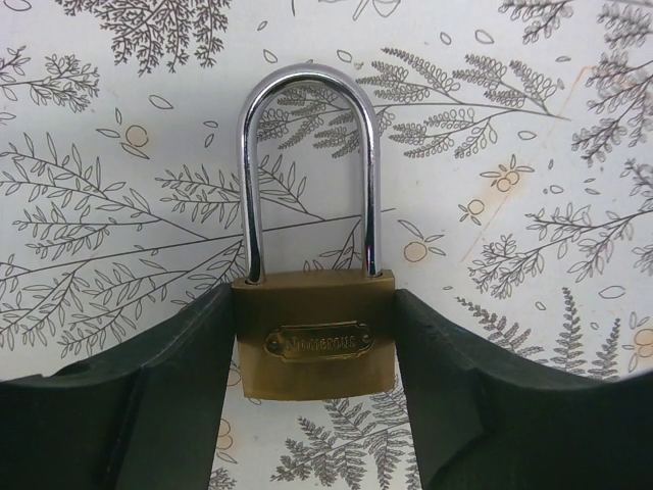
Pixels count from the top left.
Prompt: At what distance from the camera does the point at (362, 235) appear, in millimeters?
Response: Roughly 142 millimeters.

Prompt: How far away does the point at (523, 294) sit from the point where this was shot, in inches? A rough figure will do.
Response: Roughly 6 inches.

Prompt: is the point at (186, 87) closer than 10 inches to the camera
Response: Yes.

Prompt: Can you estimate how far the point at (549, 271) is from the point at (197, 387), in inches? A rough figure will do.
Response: Roughly 5 inches.

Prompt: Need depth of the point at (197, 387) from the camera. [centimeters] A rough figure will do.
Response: Roughly 10 centimeters.

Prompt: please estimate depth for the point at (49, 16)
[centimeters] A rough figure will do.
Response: Roughly 13 centimeters.

